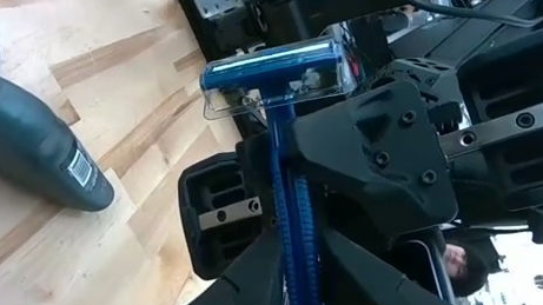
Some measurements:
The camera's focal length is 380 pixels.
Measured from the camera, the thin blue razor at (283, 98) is 10.4 centimetres away.
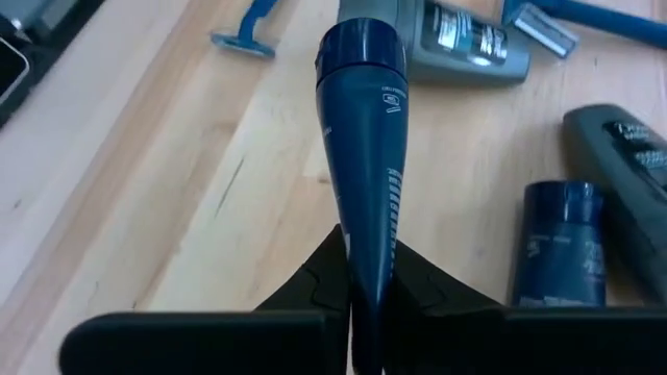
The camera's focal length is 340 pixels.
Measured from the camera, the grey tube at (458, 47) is 17.4 centimetres away.
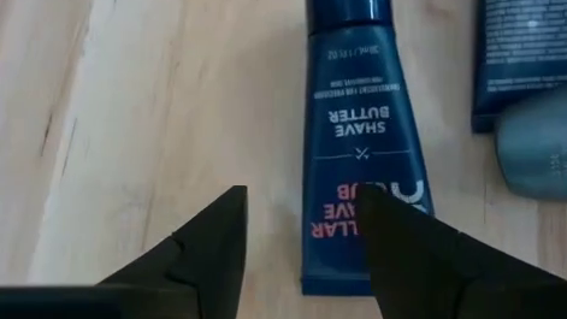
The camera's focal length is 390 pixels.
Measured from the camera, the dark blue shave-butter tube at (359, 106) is 11.8 centimetres away.
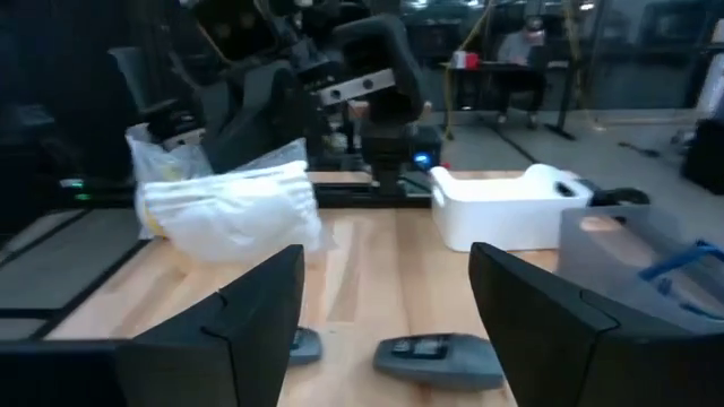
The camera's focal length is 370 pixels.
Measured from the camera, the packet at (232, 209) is 16.1 centimetres away.
